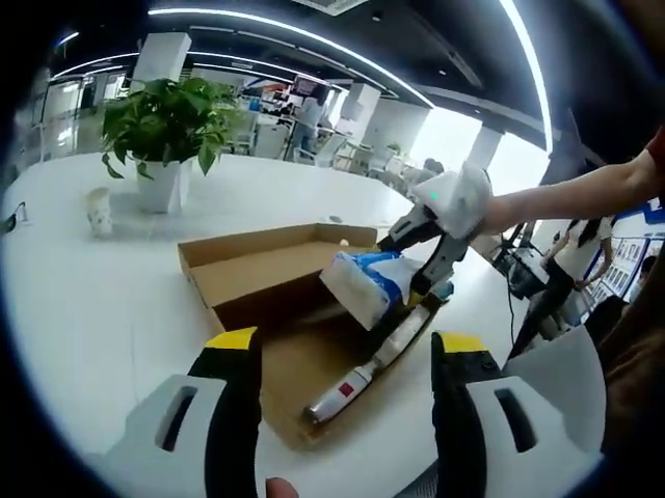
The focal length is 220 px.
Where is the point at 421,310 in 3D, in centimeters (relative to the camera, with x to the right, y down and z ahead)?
(12.7, 11.1, 32.4)

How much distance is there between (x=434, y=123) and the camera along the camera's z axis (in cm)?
504.8

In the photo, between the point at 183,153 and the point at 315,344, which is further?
the point at 183,153

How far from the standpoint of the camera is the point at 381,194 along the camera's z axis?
113.6cm

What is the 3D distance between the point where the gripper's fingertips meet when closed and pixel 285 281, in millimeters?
140

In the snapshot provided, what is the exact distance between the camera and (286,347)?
10.30 inches

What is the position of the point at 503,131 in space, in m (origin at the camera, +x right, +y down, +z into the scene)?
(3.918, -2.678, 3.769)

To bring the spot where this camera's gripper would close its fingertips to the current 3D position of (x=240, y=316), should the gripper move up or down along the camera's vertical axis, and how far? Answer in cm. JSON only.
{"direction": "down", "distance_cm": 3.3}

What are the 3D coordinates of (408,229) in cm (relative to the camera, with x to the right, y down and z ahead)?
(8.9, -1.5, 28.6)

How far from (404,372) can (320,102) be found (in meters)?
3.391

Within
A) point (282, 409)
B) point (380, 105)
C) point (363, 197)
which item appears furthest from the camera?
point (380, 105)

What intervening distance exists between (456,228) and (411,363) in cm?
23.0

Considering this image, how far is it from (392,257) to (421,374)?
20.0 cm

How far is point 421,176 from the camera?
10.616 feet

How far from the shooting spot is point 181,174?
1.204 ft

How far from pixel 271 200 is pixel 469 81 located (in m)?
4.916

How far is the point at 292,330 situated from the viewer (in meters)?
0.289

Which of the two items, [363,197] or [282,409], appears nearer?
[282,409]

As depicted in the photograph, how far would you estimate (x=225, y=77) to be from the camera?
169.00 inches

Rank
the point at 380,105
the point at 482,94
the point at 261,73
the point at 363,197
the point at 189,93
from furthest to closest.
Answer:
1. the point at 380,105
2. the point at 261,73
3. the point at 482,94
4. the point at 363,197
5. the point at 189,93

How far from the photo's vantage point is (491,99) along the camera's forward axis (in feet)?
10.136

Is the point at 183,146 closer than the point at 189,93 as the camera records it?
No

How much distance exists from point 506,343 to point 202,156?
2.619 ft

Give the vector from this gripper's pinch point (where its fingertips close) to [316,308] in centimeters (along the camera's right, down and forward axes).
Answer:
(-3.8, 5.6, 21.2)

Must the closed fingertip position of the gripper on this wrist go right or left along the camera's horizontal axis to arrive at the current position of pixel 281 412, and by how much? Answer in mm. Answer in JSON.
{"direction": "left", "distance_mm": 65}

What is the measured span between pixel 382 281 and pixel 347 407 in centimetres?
16.7

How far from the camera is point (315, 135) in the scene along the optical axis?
2867mm
